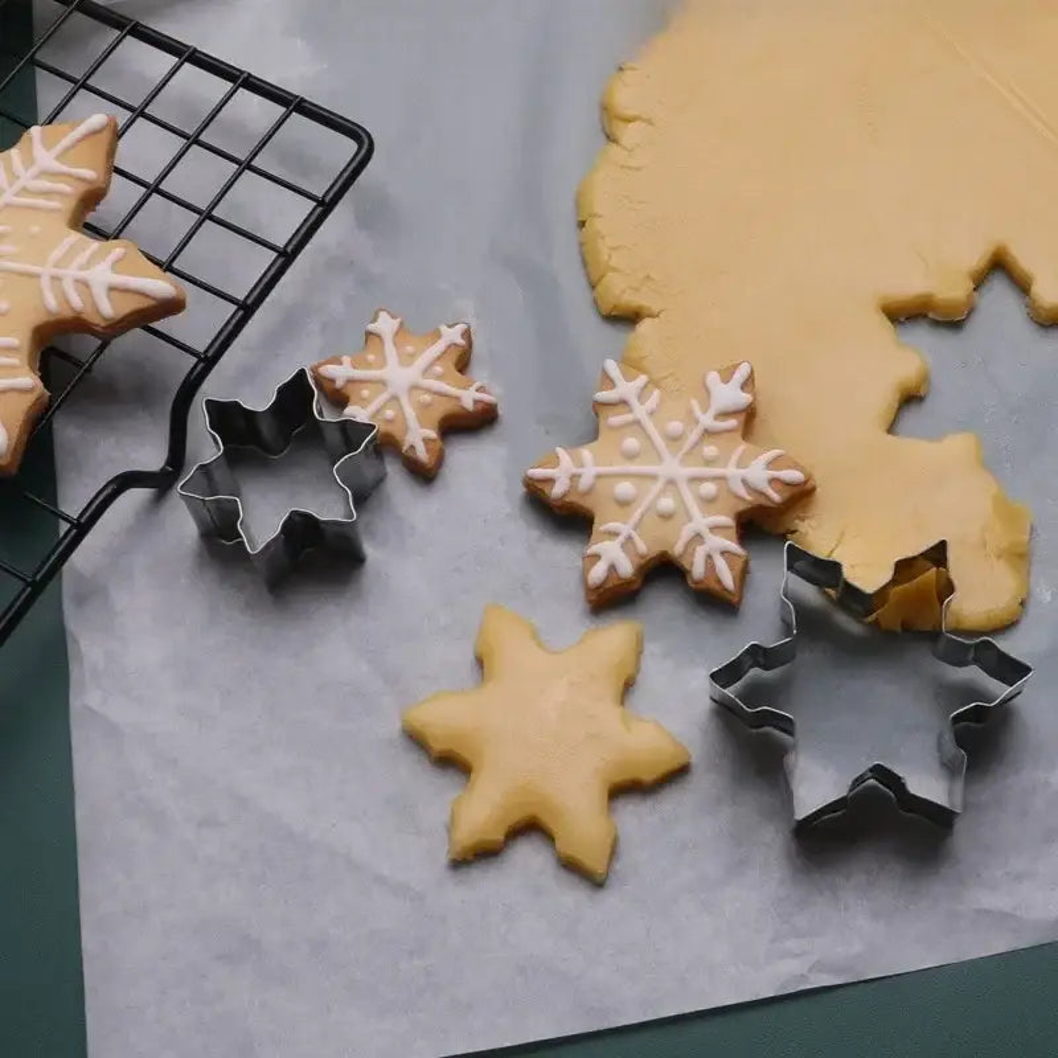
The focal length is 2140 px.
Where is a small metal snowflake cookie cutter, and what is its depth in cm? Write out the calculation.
Pixel: (862, 612)
Edge pixels: (746, 644), (981, 724)
Span in pixels = sqrt((981 - 746)^2 + (724 - 644)^2) = 248 px
Physical span: about 5.8 cm
Distance from the camera = focal length * physical span / span in pixels = 2140 * 5.8 / 248 = 50.0 cm
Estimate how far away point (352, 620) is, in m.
0.526
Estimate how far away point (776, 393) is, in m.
0.541
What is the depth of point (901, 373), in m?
0.539
